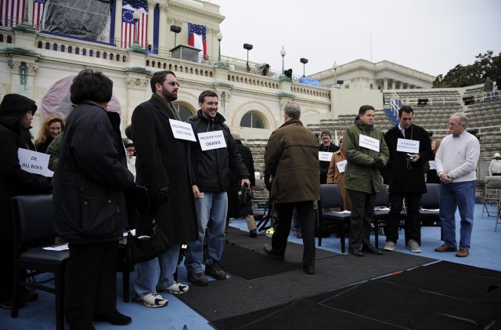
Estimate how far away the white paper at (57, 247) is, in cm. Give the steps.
Endpoints: (43, 249), (67, 244)
Physical size ≈ 22.1 cm
Size in pixels = √((67 - 43)² + (249 - 244)²) = 25 px
Focal length ≈ 330 px
Distance from the camera = focal length × physical size / size in pixels = 330 × 22.1 / 25 = 291.7 cm
